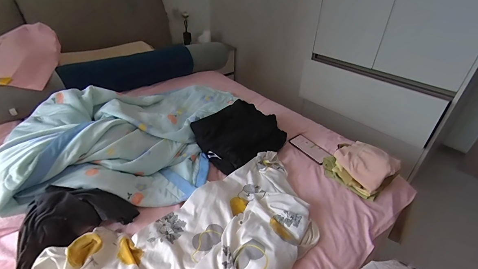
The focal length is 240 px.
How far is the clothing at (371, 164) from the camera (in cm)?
78.8
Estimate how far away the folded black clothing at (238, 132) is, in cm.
91.2
